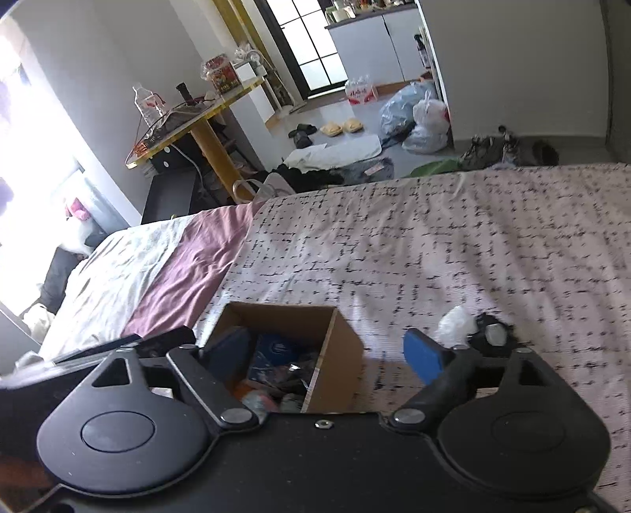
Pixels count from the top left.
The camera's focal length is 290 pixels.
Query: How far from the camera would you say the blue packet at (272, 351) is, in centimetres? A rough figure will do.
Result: Around 33 centimetres.
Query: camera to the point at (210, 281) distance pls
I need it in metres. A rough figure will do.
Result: It's roughly 0.57 metres from the lens.
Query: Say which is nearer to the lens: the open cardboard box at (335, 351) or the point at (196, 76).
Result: The open cardboard box at (335, 351).
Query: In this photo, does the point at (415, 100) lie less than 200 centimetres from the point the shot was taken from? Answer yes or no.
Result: Yes.
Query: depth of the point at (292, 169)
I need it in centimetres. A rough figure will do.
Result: Its depth is about 151 centimetres.
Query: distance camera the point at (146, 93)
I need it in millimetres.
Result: 762 millimetres.
